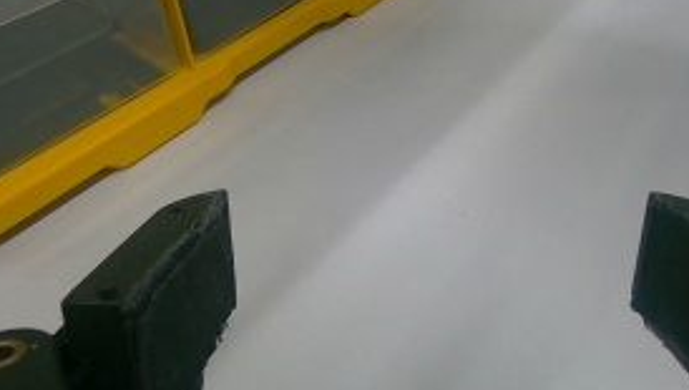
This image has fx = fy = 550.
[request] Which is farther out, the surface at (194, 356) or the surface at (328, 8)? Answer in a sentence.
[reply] The surface at (328, 8) is farther.
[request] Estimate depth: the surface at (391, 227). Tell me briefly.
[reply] Roughly 264 mm.
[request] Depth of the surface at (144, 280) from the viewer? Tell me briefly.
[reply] About 73 mm from the camera.
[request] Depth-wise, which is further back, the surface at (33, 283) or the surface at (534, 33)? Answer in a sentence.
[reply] The surface at (534, 33) is farther.
